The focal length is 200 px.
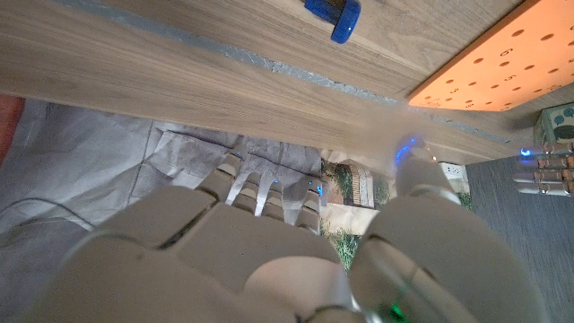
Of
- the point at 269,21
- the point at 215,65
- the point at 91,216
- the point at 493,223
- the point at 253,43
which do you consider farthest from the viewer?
the point at 493,223

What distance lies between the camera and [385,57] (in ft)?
0.851

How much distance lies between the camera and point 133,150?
0.403 m

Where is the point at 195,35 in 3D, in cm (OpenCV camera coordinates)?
(-10.8, -13.9, 22.6)

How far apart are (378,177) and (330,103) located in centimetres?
41.2

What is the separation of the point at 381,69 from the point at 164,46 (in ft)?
0.918

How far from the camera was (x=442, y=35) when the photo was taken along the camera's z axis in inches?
8.97

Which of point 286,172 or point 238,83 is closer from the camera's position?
point 238,83

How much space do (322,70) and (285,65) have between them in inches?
2.05

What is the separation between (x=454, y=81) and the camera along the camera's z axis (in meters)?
0.288

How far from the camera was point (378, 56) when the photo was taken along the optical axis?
25.8cm

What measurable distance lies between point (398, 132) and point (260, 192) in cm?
36.7

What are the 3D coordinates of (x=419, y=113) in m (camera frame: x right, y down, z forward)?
(0.257, -0.101, 0.400)

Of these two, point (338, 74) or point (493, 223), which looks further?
point (493, 223)

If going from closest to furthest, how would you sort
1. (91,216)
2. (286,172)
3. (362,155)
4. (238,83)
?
1. (238,83)
2. (91,216)
3. (286,172)
4. (362,155)

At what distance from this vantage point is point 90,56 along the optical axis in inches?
10.04

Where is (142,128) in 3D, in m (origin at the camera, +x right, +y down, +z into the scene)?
(-0.306, -0.076, 0.414)

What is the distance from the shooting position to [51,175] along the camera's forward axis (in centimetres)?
34.6

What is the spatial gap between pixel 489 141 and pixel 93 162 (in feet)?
3.054

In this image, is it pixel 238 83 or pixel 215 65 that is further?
pixel 238 83

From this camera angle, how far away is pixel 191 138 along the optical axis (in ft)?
1.500

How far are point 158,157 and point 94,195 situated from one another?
0.385 ft

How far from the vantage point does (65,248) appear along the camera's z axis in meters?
0.333
